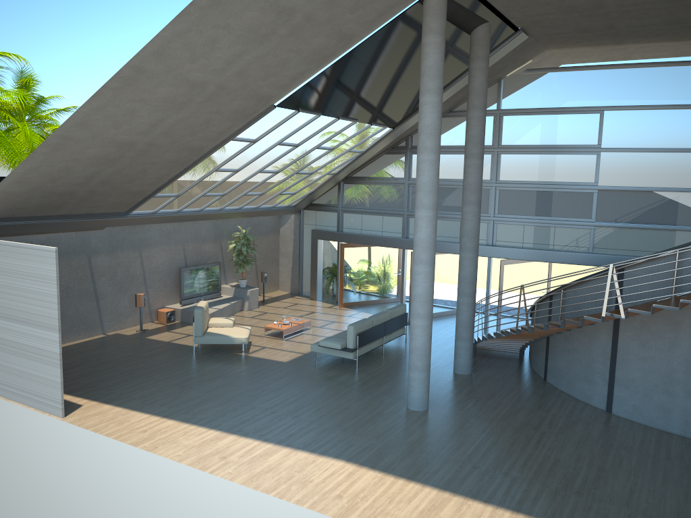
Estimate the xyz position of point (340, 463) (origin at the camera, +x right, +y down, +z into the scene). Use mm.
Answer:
(-70, 2851, 8330)

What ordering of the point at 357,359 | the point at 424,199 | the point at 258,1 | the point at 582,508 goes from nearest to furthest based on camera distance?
the point at 582,508, the point at 258,1, the point at 424,199, the point at 357,359

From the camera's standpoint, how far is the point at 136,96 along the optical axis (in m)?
8.87

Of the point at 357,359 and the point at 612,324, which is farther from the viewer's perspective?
the point at 357,359

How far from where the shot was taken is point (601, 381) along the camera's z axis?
10.5 m

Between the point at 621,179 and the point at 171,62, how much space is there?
1073 cm

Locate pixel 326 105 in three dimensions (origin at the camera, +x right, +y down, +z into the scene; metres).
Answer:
(-0.39, -3.09, 12.06)

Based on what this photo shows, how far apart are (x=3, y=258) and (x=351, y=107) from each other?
7.22 metres

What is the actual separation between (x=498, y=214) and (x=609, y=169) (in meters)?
2.83

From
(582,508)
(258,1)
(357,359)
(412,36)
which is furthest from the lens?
(357,359)

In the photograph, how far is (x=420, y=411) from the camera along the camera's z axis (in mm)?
10297

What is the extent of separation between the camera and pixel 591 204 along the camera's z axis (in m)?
14.5

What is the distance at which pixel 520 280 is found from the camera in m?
15.8

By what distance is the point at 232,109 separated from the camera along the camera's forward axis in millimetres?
10601

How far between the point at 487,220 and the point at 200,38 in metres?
9.71

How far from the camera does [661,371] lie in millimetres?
9663

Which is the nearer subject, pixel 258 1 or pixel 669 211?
pixel 258 1

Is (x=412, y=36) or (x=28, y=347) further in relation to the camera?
(x=412, y=36)

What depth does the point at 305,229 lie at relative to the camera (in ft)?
64.6

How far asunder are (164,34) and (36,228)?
6.09 m

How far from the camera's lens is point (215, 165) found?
12778 mm

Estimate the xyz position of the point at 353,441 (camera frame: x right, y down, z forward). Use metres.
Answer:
(0.13, 2.76, 9.04)

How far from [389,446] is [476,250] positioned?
4.69 m
